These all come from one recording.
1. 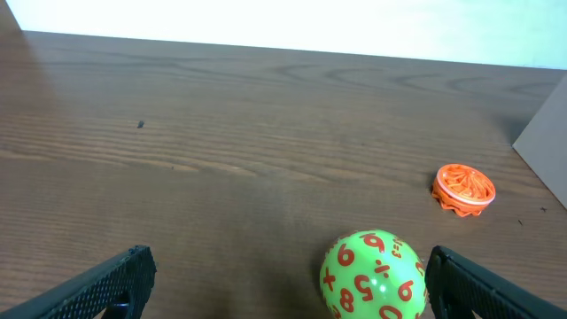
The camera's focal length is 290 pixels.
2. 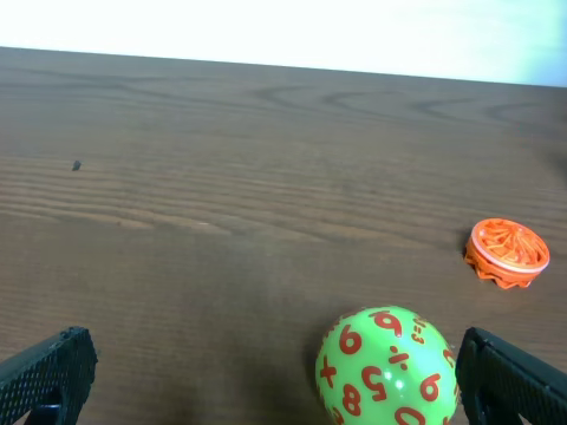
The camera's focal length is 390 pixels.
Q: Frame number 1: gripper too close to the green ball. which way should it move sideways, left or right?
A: left
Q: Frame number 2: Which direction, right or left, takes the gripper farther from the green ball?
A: left
